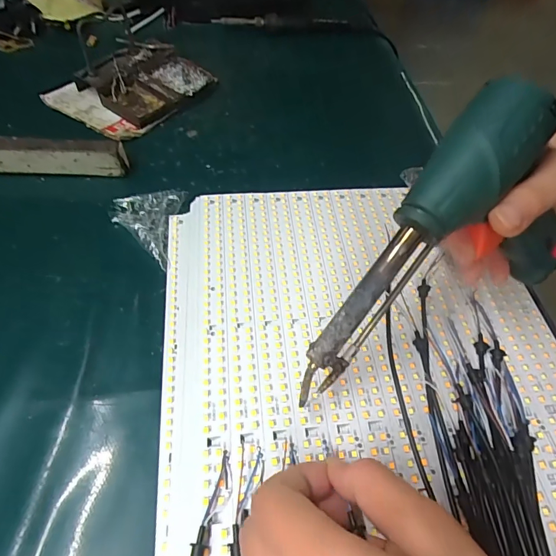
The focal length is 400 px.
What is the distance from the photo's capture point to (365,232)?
0.315 metres

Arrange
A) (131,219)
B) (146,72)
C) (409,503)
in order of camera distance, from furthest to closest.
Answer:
(146,72) > (131,219) > (409,503)

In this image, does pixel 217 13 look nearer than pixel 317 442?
No

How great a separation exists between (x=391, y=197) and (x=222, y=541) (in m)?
0.273

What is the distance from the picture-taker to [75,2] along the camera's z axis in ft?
1.770

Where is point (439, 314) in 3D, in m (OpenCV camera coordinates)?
(0.110, 0.025, 0.273)

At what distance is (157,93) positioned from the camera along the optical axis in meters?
0.429

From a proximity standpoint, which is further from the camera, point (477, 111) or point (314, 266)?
point (314, 266)

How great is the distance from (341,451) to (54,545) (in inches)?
6.14

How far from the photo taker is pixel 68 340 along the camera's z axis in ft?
0.891

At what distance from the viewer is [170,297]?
29.8 cm

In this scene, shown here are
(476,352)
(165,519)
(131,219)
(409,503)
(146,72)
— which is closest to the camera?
(409,503)

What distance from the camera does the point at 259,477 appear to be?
20.8cm

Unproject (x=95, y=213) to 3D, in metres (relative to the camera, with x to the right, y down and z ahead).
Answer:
(-0.156, -0.055, 0.343)

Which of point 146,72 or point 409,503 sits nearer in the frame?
point 409,503

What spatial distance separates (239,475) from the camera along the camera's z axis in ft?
0.687

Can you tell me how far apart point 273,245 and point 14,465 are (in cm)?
21.0

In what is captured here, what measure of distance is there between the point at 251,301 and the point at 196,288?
1.60 inches

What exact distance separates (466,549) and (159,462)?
16.4cm

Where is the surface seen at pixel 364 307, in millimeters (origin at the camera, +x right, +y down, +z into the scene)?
(43, 15, 202)

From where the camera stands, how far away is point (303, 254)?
30.0 cm

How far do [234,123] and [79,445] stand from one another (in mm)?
331

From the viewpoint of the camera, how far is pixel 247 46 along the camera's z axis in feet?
1.711
